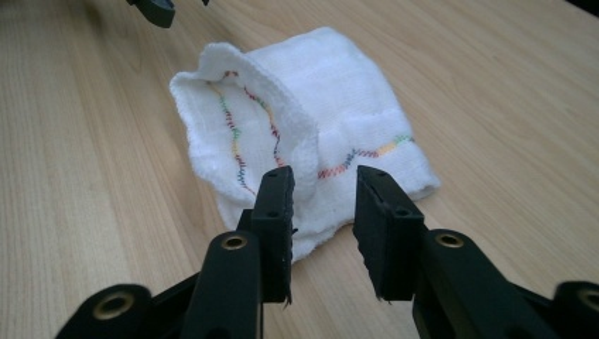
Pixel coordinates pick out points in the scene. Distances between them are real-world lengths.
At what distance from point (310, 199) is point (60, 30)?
0.260 m

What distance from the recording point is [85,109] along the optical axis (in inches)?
8.11

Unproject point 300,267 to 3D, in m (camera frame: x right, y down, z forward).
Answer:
(0.001, 0.050, 0.157)

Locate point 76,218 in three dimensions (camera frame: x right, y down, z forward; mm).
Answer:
(-118, 26, 162)

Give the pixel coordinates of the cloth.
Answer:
[304, 133]

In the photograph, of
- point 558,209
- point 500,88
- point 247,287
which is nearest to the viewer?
point 247,287

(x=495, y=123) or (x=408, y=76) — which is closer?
(x=495, y=123)

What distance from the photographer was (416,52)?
27.8 cm

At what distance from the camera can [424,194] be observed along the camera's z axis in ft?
0.610

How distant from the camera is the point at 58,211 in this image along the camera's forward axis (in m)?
0.163

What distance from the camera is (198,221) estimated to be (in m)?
0.167

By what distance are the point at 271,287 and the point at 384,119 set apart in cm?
13.6

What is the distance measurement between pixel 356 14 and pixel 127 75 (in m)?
0.219

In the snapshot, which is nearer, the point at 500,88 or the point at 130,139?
the point at 130,139

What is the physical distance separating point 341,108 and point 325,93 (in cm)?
1.4

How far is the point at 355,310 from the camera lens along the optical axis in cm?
14.8

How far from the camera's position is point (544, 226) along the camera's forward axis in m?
0.184

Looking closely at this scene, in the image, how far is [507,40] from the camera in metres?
0.306
